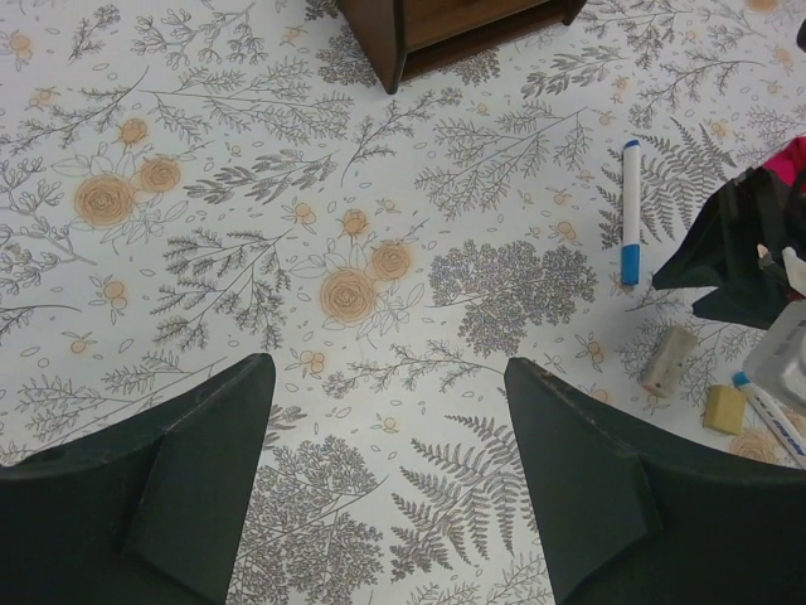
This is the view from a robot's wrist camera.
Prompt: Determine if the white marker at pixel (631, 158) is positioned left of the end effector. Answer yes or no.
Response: no

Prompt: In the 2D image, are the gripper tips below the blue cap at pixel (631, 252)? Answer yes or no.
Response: yes

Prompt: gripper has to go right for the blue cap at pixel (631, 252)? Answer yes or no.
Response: yes

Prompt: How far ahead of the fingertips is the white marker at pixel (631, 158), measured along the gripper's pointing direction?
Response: approx. 26.8 cm

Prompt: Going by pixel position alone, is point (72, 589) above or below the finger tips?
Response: below

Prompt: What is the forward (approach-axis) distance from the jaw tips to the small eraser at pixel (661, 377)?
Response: approx. 10.9 cm

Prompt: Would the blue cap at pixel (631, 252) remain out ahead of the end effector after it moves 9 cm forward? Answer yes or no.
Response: yes

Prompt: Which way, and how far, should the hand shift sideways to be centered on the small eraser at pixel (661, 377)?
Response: right by 19.7 cm

